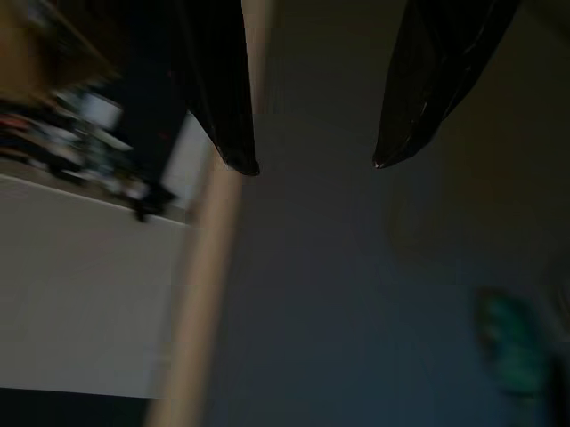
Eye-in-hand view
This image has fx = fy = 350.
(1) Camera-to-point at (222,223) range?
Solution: ~0.280 meters
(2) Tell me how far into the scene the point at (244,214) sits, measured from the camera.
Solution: ~0.291 meters
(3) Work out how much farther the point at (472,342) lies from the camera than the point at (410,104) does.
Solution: ~0.276 meters
